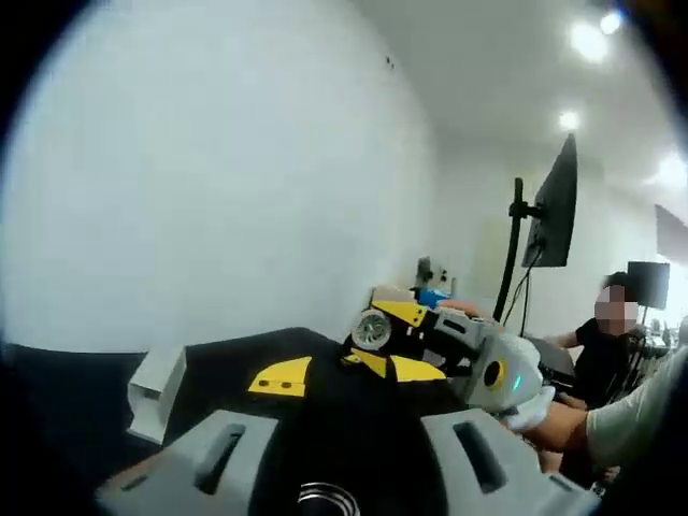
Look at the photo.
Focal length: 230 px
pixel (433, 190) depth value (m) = 2.04
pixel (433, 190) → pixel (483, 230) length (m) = 0.62
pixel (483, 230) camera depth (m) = 1.89
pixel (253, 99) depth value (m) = 0.49
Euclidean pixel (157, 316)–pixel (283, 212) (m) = 0.49
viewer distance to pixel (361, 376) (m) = 0.56
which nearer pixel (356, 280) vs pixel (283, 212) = pixel (283, 212)
